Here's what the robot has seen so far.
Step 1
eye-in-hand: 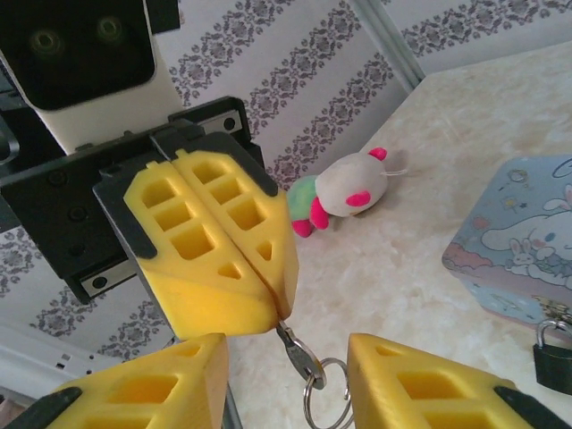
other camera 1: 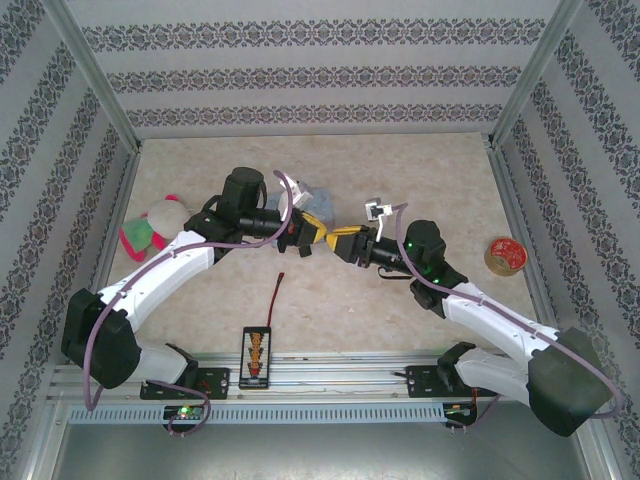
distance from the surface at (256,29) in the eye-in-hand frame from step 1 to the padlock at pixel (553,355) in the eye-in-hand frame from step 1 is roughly 695 mm
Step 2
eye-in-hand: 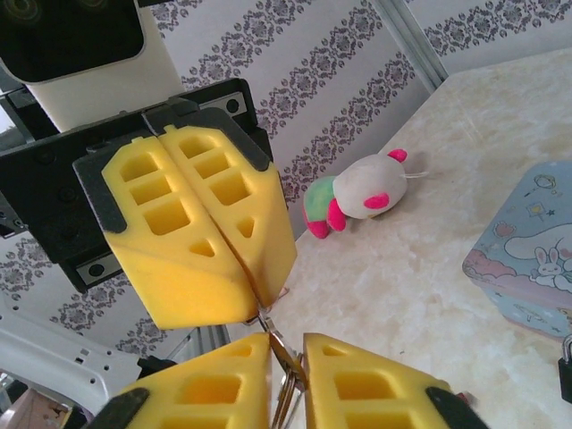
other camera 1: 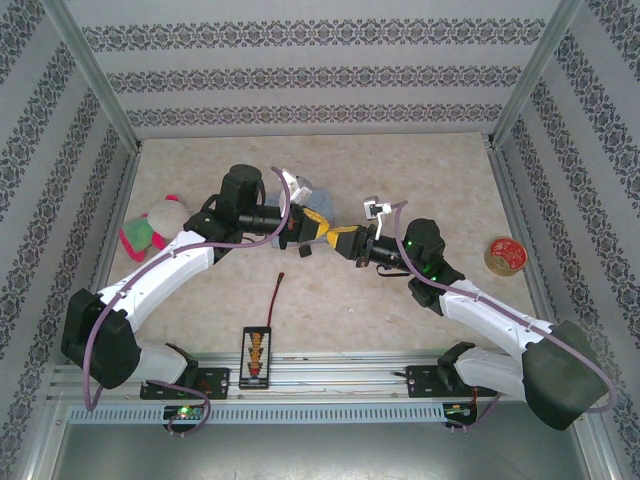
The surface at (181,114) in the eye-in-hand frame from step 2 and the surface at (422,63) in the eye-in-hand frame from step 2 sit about 804 mm from each other.
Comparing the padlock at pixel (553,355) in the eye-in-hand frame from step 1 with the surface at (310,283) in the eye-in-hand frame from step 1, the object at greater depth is the surface at (310,283) in the eye-in-hand frame from step 1.
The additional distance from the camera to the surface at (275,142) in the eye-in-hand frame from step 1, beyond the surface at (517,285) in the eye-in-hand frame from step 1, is 509 mm.
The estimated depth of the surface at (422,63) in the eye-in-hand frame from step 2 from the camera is 781 mm.
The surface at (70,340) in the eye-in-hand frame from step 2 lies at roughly 392 mm from the camera.
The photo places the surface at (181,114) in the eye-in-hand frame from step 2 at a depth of 122 mm.
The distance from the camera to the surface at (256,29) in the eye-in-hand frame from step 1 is 692 mm.
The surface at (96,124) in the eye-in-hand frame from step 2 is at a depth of 121 mm.
